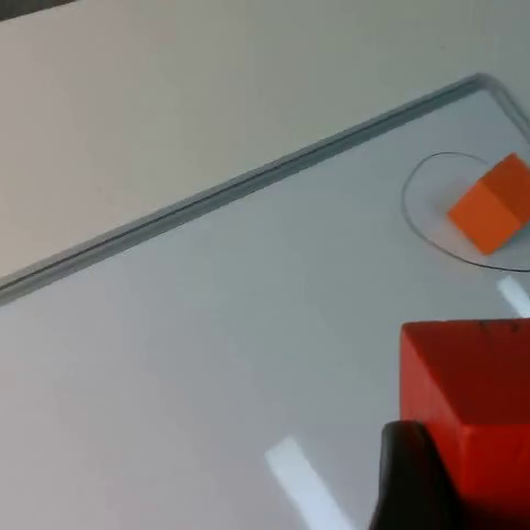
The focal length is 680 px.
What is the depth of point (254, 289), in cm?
48.3
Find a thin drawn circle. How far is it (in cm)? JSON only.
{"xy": [411, 223], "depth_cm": 55.2}
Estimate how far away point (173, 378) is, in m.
0.438
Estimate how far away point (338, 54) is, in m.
0.622
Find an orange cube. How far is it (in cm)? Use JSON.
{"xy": [507, 198], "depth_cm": 52.1}
